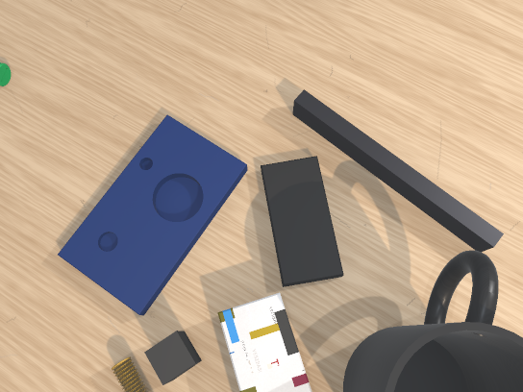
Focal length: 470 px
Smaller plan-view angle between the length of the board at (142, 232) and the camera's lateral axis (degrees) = 56
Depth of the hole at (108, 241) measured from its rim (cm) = 0.4
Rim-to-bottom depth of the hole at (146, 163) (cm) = 0.5
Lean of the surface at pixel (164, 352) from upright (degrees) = 90
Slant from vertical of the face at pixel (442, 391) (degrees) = 90
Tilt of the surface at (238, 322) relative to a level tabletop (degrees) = 0
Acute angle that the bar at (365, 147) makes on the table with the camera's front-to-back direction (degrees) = 46
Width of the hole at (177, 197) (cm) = 3.1
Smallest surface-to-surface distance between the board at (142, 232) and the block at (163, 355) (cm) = 2.0
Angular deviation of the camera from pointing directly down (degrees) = 17
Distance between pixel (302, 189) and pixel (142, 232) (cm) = 9.8
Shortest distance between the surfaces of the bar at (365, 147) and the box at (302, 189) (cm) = 1.6
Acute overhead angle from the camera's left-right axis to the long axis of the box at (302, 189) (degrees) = 80
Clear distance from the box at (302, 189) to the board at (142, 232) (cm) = 0.8
